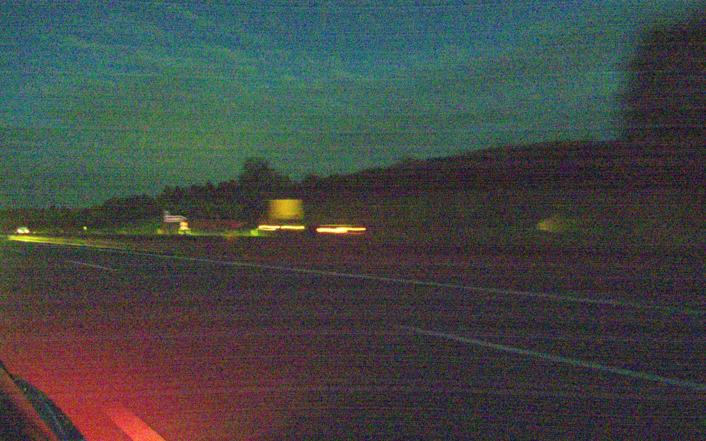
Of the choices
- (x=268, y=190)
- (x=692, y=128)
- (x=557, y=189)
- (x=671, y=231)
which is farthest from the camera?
(x=268, y=190)

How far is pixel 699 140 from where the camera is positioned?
1027 inches

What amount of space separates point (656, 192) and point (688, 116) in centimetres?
543

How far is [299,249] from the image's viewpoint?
14167 millimetres

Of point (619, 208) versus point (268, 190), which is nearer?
point (619, 208)

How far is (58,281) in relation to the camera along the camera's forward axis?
10.7 meters

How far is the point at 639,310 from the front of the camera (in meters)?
6.17

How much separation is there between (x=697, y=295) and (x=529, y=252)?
2.96m

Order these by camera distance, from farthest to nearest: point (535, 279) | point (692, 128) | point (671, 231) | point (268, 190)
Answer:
point (268, 190)
point (692, 128)
point (671, 231)
point (535, 279)

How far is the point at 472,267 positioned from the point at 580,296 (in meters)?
2.68

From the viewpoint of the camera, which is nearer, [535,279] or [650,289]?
[650,289]

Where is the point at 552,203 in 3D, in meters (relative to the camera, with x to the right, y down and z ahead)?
(16.93, -1.43, 32.21)

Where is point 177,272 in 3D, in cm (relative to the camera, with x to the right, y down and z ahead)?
(-584, 168, 1242)

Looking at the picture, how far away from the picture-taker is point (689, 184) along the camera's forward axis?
1084 inches

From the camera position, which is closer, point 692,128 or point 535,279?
point 535,279

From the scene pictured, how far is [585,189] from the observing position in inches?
1268

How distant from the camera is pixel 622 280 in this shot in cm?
767

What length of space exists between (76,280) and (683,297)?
14559 mm

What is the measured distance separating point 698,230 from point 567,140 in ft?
58.7

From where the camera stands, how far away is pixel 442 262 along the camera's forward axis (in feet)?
33.8

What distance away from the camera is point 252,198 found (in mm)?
73847

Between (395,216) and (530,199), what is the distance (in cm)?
1349

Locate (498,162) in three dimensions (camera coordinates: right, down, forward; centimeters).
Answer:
(1514, -587, 3940)
